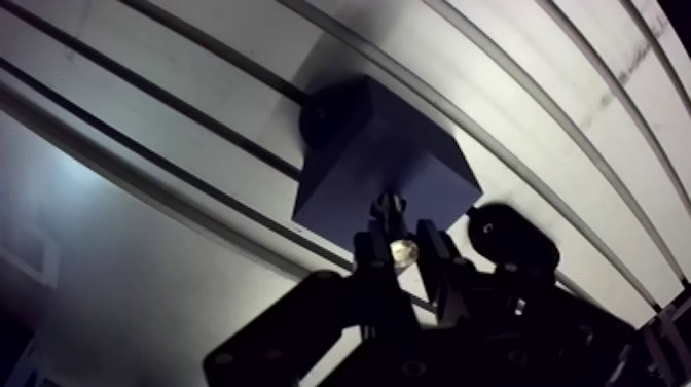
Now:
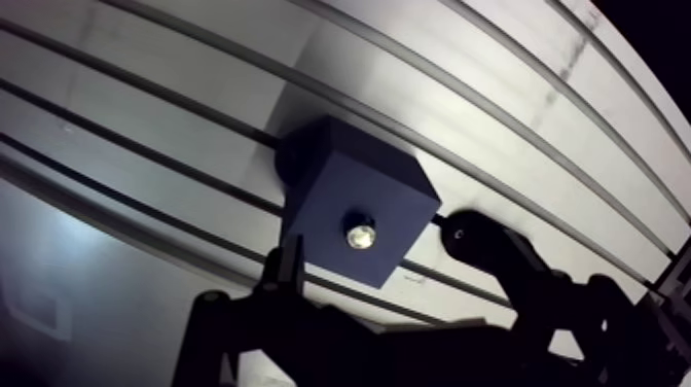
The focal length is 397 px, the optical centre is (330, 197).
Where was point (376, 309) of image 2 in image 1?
hidden
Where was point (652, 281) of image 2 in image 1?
[662, 305]
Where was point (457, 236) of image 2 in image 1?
[485, 229]
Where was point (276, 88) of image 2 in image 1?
[311, 37]
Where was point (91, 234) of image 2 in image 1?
[89, 178]
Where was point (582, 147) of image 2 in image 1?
[626, 157]
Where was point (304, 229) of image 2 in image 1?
[326, 198]
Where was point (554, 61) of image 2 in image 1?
[616, 62]
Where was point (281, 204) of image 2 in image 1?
[299, 167]
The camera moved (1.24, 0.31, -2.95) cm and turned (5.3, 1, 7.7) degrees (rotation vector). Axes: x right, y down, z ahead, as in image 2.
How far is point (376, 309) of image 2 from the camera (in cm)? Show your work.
In image 1: hidden, so can't triangulate
Depth ≈ 36.4 cm
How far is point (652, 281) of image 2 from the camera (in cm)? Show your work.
In image 1: (662, 305)
Lens distortion: too large to triangulate
Depth ≈ 38.1 cm
